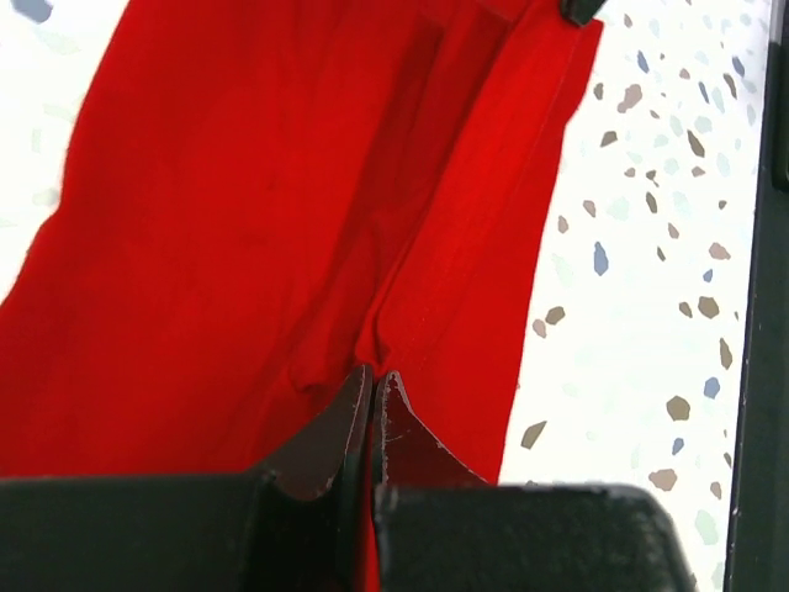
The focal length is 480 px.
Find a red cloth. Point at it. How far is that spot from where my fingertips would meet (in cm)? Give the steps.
Where the fingertips would meet: at (375, 379), depth ≈ 14.8 cm
Red cloth: at (308, 184), depth ≈ 19.9 cm
Forward = object depth − fingertip depth = 19.9 − 14.8 = 5.1 cm
Right of the fingertips ≈ -3.1 cm
Down from the fingertips ≈ -7.2 cm
Straight-line distance = √(forward² + right² + down²) = √(5.1² + (-3.1)² + (-7.2)²) = 9.4 cm
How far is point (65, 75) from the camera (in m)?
0.180
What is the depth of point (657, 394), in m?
0.268
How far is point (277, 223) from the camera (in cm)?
19.1
